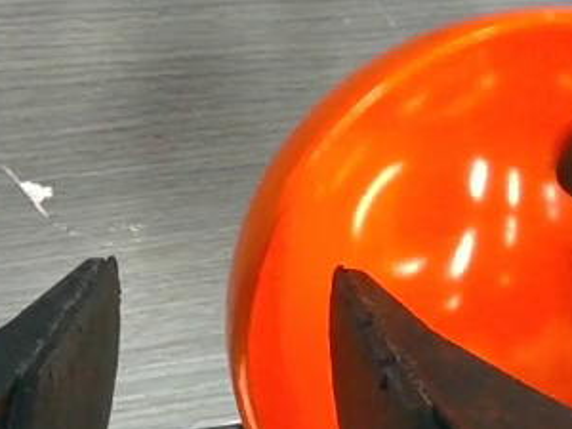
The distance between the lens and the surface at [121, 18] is 11.4 in.
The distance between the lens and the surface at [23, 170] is 11.3 in.
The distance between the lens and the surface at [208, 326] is 12.6 in.
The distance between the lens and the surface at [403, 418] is 3.2 in.
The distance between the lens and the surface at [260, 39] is 12.1 in.
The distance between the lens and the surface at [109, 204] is 11.8 in.
